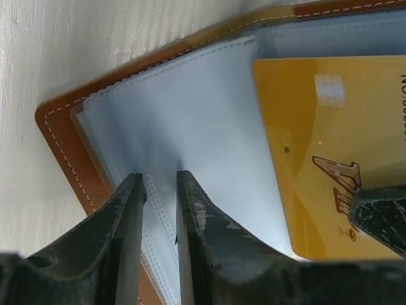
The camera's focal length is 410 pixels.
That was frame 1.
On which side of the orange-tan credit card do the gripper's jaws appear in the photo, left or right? Left.
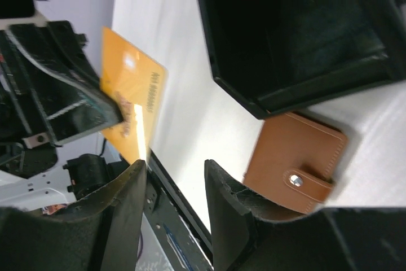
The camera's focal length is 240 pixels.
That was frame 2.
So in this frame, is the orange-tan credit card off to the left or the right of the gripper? Left.
